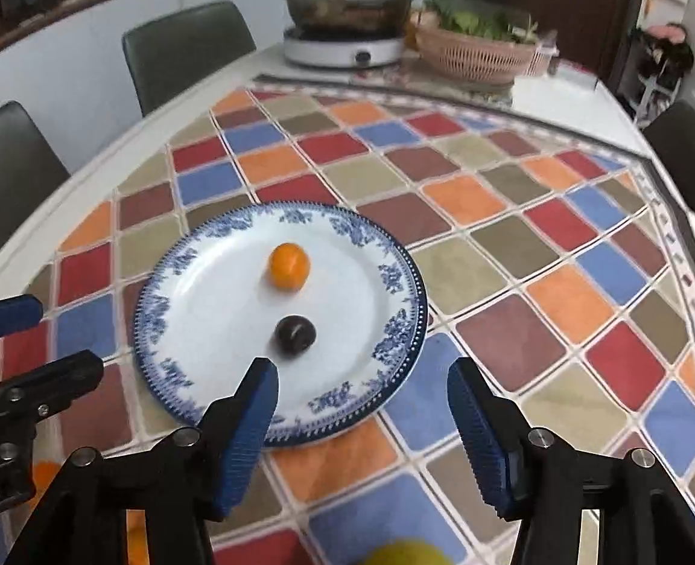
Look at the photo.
The distance between the camera and the surface at (474, 194) comes out to 0.362 m.
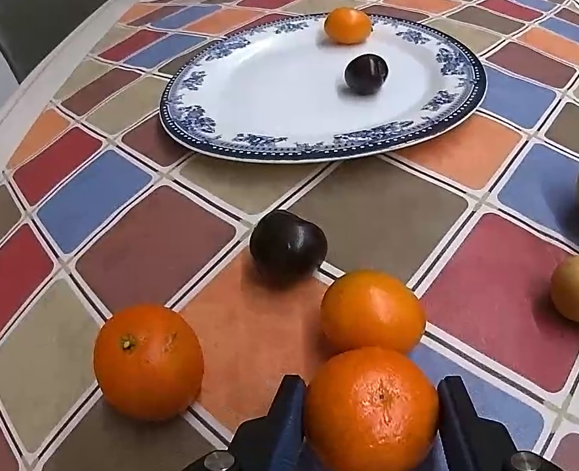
The distance between the camera and the surface at (112, 289) comes out to 0.177 m.
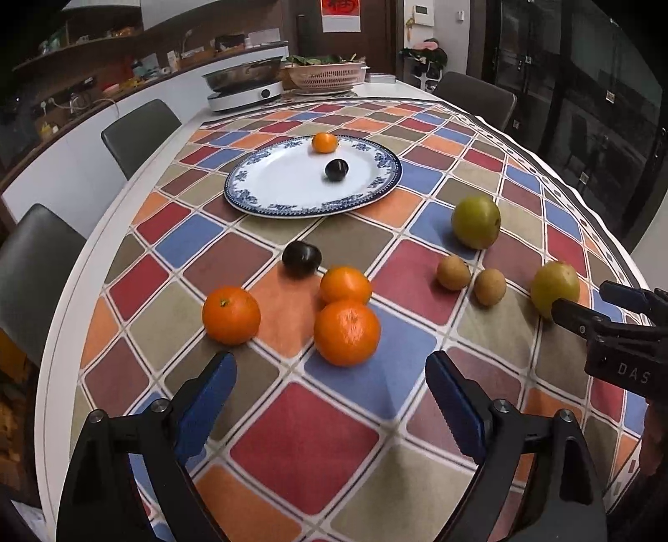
The distance between the camera and the surface at (416, 363) comes out to 0.155 m.
